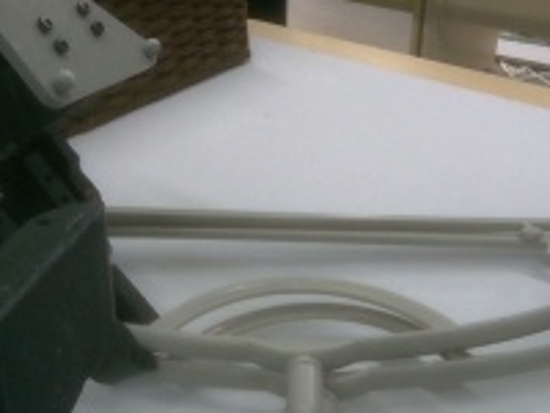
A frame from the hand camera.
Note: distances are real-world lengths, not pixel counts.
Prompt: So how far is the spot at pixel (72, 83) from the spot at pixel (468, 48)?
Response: In the real scene, the spot at pixel (72, 83) and the spot at pixel (468, 48) are separated by 215.6 cm, point to point.

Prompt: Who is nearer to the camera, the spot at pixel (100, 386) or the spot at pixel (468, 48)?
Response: Weighing the spot at pixel (100, 386) against the spot at pixel (468, 48) for camera distance, the nearer is the spot at pixel (100, 386).

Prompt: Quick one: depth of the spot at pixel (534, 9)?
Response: The spot at pixel (534, 9) has a depth from the camera of 162.2 cm.

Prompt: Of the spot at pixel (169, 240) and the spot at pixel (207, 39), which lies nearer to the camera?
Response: Of the spot at pixel (169, 240) and the spot at pixel (207, 39), the shallower in depth is the spot at pixel (169, 240).

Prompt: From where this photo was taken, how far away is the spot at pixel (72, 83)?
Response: Relative to the camera, the spot at pixel (72, 83) sits at a depth of 17.1 cm.

